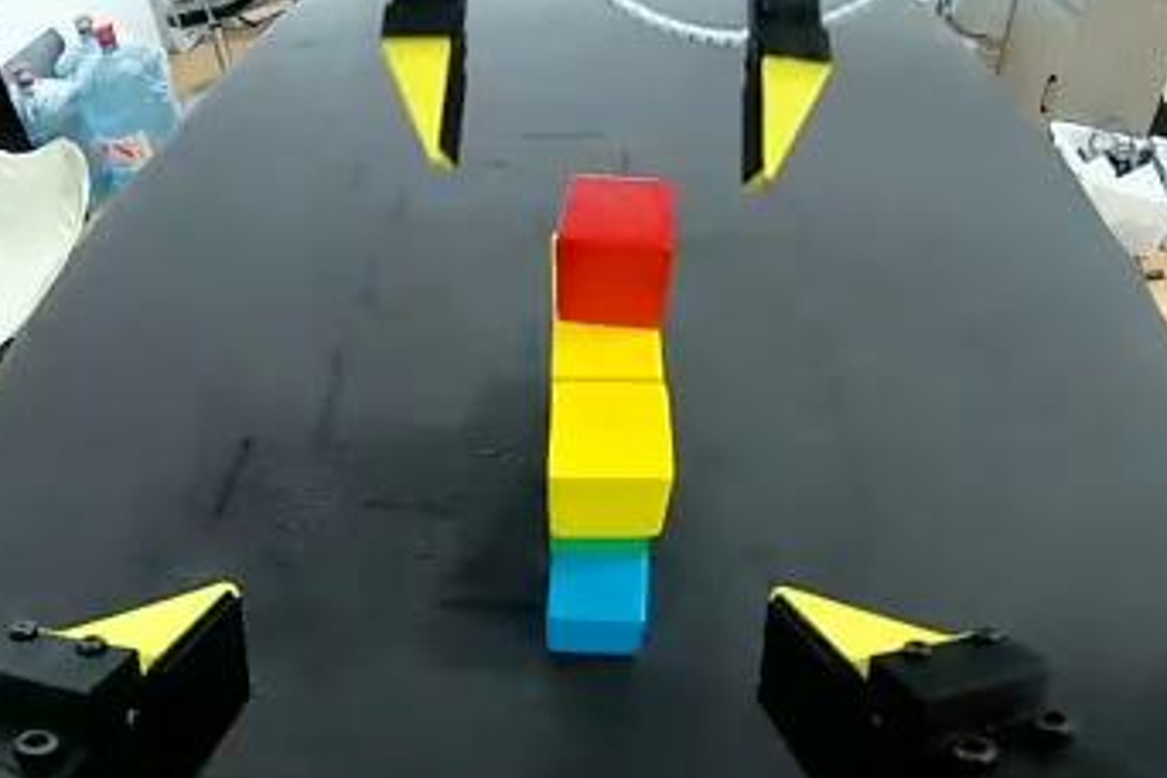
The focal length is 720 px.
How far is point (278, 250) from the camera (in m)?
0.389
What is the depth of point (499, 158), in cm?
43.5
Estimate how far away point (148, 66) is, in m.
1.771
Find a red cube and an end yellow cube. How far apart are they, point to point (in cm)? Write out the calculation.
Red cube: pixel (615, 226), depth ≈ 18.9 cm
End yellow cube: pixel (609, 424), depth ≈ 18.0 cm
Gap across the image ≈ 5.2 cm
Depth gap = 18.9 − 18.0 = 0.9 cm
Total distance = √(gap across the image² + depth gap²) = √(5.2² + 0.9²) = 5.3 cm
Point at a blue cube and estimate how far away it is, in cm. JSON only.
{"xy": [598, 578], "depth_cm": 21.0}
